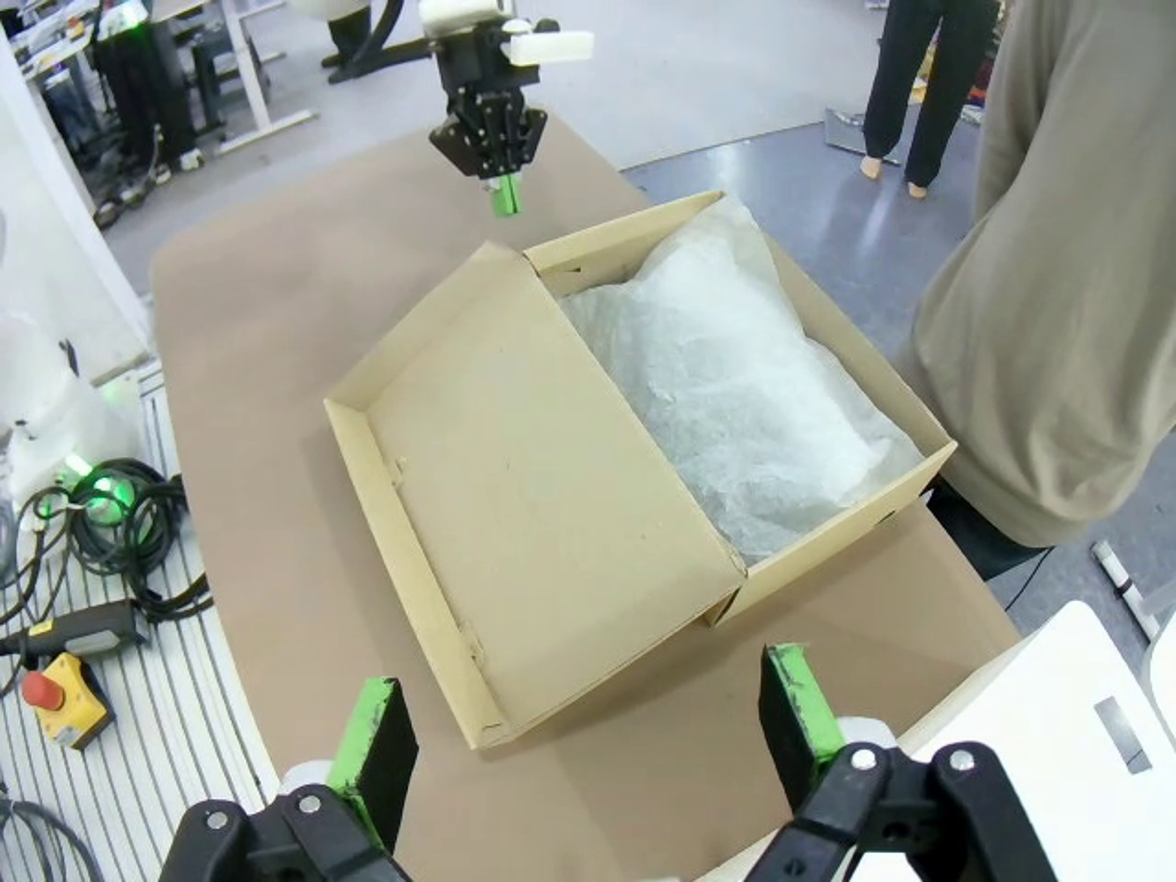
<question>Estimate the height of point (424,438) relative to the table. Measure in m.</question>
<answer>0.025 metres</answer>
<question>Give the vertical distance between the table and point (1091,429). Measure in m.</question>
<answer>0.095 metres</answer>
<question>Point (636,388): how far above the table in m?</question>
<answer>0.068 metres</answer>
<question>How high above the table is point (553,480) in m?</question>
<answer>0.077 metres</answer>
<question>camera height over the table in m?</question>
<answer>0.501 metres</answer>
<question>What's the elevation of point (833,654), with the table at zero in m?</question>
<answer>0.000 metres</answer>
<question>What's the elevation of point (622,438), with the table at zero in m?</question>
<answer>0.111 metres</answer>
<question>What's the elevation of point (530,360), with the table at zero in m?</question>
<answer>0.098 metres</answer>
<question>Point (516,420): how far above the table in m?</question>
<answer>0.077 metres</answer>
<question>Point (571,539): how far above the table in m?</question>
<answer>0.069 metres</answer>
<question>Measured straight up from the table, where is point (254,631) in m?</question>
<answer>0.000 metres</answer>
